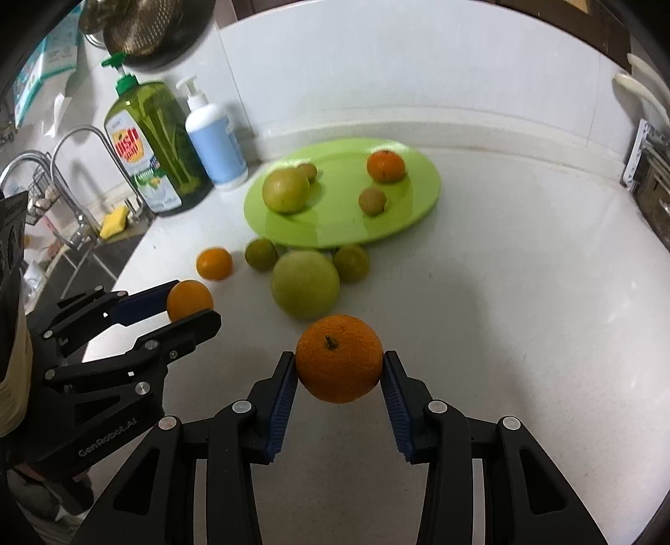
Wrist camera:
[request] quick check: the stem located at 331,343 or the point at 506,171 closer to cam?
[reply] the stem located at 331,343
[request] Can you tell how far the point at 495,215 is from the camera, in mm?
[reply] around 226 mm
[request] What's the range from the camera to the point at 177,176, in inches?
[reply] around 11.4 in
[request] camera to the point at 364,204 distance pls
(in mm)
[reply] around 231 mm
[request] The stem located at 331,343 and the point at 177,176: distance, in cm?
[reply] around 34.5 cm
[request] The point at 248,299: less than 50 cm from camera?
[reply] yes
